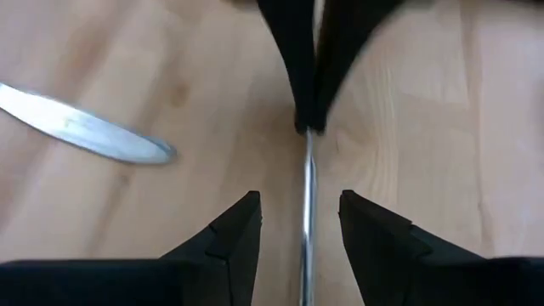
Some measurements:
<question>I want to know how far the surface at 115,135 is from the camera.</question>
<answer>15.1 cm</answer>
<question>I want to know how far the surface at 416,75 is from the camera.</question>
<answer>18.9 cm</answer>
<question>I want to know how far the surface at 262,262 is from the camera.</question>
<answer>13.3 cm</answer>
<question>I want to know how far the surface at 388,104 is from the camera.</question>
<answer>17.6 cm</answer>
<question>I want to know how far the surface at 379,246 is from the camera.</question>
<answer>7.3 cm</answer>
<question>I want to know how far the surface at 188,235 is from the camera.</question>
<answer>13.5 cm</answer>
